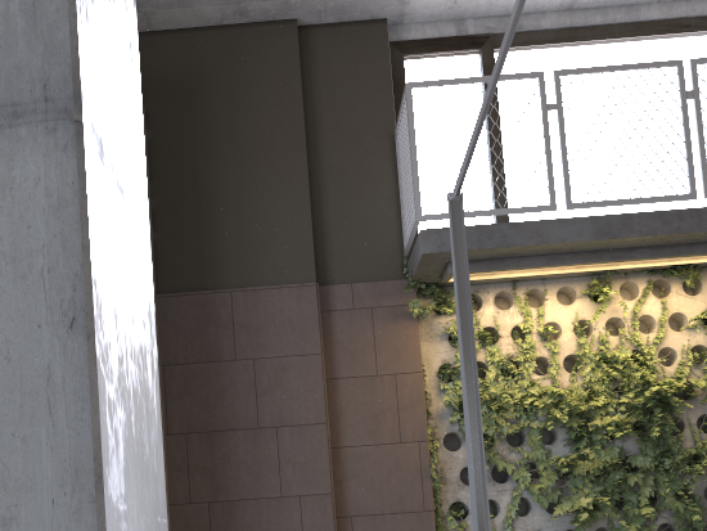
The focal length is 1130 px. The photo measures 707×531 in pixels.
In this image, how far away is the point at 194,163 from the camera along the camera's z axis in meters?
8.42

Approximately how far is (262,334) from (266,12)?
2.35 metres

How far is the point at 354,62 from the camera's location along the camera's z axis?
8798 mm

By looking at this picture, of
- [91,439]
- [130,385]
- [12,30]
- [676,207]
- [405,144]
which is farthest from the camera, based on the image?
[676,207]

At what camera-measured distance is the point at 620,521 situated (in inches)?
316

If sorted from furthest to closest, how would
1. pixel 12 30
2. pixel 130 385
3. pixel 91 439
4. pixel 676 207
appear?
pixel 676 207 > pixel 130 385 > pixel 12 30 > pixel 91 439

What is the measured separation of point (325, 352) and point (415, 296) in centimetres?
77

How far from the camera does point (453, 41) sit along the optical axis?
8994 millimetres

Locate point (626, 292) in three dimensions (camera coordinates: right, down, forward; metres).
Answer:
(2.04, 0.22, 8.77)

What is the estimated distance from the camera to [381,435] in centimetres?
809

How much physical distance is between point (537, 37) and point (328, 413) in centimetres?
327

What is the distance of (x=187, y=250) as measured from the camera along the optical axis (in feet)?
27.1

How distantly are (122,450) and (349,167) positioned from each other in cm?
751

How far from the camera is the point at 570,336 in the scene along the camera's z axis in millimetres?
8471

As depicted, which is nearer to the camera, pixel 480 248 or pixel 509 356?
pixel 480 248

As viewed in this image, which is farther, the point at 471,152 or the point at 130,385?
the point at 471,152

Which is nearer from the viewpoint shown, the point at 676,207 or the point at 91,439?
the point at 91,439

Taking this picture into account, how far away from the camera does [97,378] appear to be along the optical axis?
103 cm

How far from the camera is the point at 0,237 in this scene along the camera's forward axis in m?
1.05

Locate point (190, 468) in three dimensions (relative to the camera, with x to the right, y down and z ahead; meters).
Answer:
(-1.15, 1.42, 7.84)

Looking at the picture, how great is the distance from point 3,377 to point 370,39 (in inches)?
316

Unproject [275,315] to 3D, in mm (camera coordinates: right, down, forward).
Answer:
(-557, 356, 8145)

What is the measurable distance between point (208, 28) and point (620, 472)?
4416 mm
